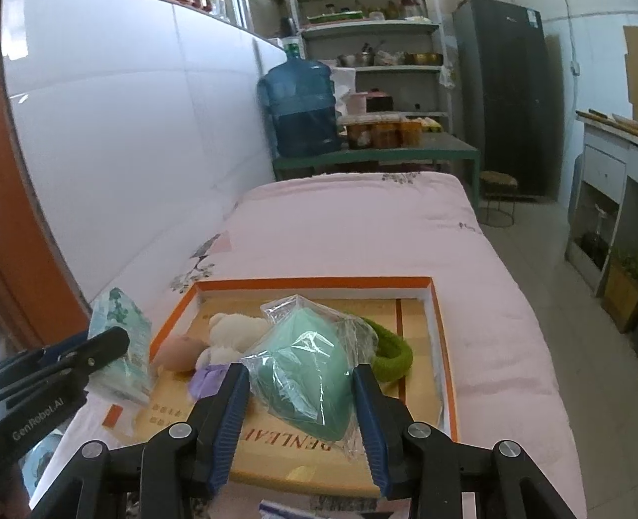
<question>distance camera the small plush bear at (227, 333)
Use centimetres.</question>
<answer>Roughly 26.8 centimetres</answer>
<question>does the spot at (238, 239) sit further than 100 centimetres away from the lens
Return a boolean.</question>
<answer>False</answer>
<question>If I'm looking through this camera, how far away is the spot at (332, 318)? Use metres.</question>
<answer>Roughly 0.137 metres</answer>
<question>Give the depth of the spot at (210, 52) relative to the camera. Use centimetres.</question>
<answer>Roughly 65.6 centimetres</answer>
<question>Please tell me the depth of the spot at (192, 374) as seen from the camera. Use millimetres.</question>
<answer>Roughly 284 millimetres</answer>
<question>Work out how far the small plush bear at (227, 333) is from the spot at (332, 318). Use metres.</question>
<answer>Roughly 0.165 metres</answer>
